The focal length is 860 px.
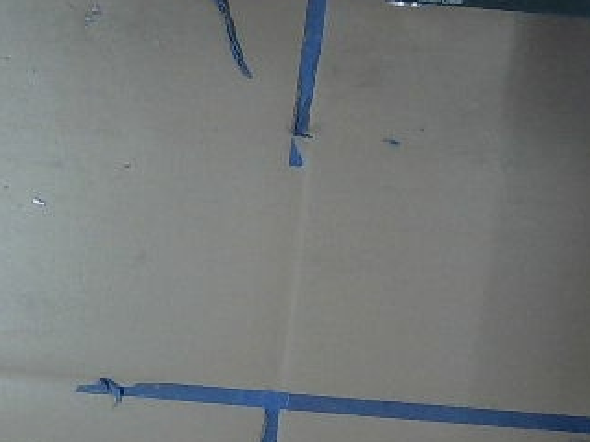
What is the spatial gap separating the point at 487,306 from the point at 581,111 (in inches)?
4.72

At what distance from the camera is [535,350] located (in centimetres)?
50.6

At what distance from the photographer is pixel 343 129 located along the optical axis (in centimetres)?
46.7

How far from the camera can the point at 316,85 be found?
18.12 inches

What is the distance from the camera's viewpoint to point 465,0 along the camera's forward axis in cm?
40.2

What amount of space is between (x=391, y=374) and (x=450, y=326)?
44mm

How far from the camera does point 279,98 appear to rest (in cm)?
46.1

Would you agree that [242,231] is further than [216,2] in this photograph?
Yes

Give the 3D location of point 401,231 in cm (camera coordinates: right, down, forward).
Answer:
(5.9, 0.5, 48.4)

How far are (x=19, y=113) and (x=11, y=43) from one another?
0.038 m

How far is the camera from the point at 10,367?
0.489 m

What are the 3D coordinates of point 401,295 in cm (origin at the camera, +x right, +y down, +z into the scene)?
(5.9, 4.2, 49.3)

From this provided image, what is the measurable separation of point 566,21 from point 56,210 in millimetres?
294

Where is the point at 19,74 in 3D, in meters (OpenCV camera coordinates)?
(-0.148, -0.078, 0.448)

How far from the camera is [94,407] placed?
49.8 centimetres

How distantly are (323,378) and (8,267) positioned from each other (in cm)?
19.0

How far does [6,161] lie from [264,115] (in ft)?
0.471

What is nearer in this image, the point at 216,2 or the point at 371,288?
the point at 216,2

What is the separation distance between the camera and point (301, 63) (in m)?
0.457

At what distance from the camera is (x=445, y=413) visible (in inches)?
20.14
